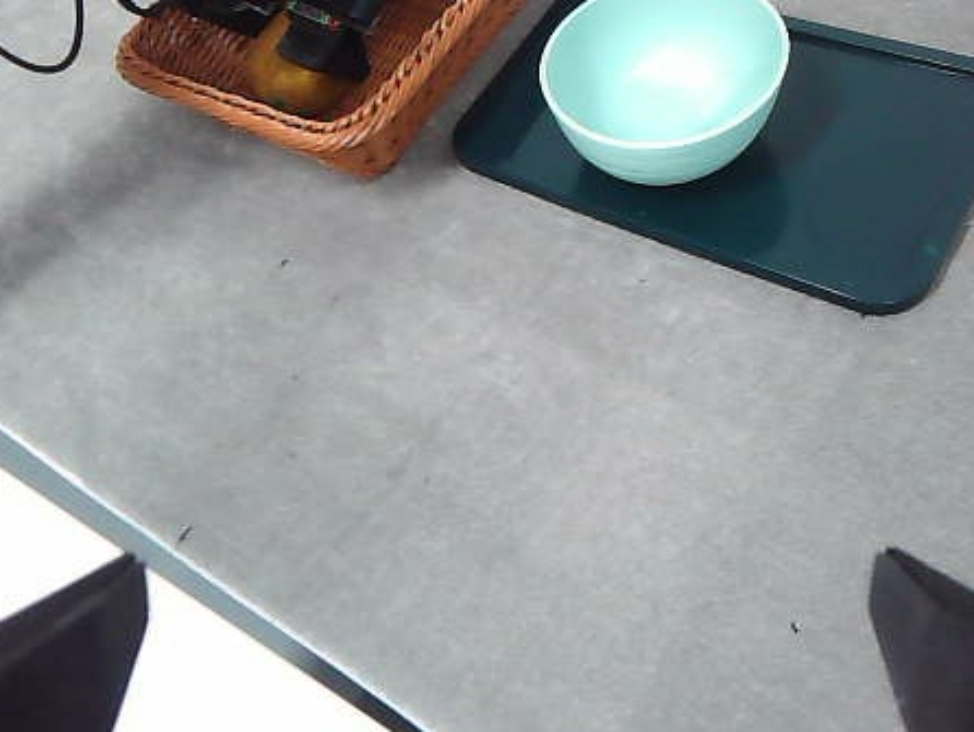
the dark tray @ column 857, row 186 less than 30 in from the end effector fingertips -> Yes.
